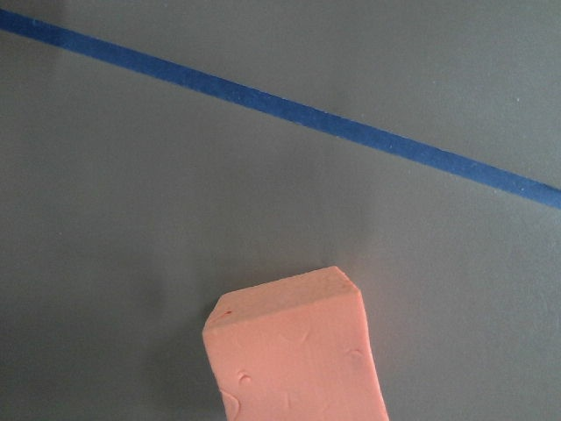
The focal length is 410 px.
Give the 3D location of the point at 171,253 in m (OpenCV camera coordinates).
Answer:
(-0.054, 0.020, 0.203)

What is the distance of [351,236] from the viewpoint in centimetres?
20.4

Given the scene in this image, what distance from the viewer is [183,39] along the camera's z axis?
0.203 m

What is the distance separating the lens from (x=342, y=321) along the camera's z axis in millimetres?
144

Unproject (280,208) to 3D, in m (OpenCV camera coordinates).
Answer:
(0.000, -0.002, 0.204)

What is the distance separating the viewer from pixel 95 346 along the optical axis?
202 millimetres

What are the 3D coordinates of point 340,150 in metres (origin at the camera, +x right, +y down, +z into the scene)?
(0.030, -0.031, 0.204)

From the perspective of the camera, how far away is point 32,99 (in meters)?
0.202

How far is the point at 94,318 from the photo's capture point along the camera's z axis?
202 millimetres

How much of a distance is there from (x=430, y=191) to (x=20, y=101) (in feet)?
0.688

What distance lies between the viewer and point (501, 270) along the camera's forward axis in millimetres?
205

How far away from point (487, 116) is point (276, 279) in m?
0.134

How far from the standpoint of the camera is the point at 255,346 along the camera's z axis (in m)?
0.144

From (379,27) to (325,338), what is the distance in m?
0.153

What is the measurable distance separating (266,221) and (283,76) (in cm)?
7.3

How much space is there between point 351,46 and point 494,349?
168 mm

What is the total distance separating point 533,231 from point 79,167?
0.230m

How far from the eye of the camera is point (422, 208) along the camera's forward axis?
205 millimetres
